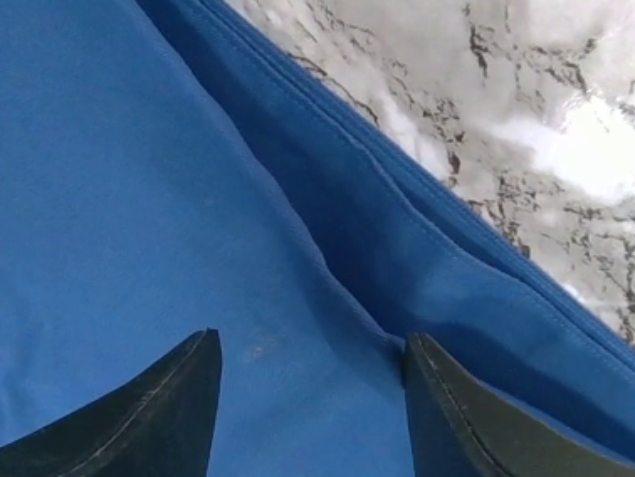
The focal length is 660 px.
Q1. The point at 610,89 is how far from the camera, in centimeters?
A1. 15.7 centimeters.

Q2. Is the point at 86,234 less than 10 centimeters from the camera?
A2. Nope

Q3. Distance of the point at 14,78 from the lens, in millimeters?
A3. Depth: 174 millimeters.

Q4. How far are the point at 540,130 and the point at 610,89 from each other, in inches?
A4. About 0.7 inches.

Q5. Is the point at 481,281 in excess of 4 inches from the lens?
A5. Yep

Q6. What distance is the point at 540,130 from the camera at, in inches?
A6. I'd estimate 6.4 inches.

